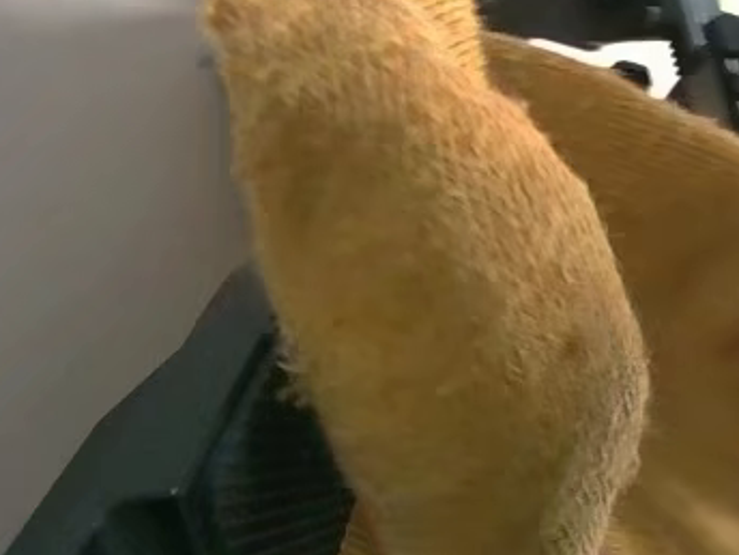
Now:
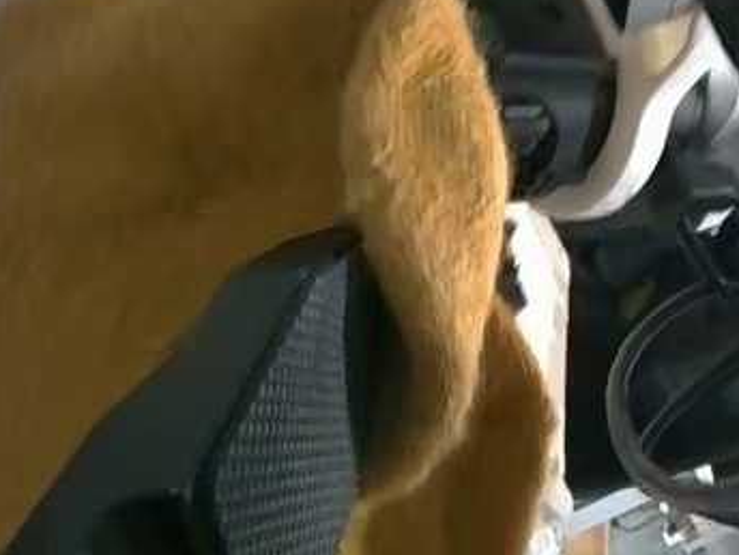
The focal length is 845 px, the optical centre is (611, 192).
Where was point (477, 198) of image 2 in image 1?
moved
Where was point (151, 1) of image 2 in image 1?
moved
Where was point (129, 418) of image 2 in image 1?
on the gripper
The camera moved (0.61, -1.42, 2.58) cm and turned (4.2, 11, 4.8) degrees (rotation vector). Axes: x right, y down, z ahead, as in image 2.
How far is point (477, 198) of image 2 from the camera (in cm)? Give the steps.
In image 1: it moved, so can't triangulate
Depth by eye ≈ 9.1 cm
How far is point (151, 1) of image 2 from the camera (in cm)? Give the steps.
In image 1: it moved, so can't triangulate
Depth by eye ≈ 10.5 cm
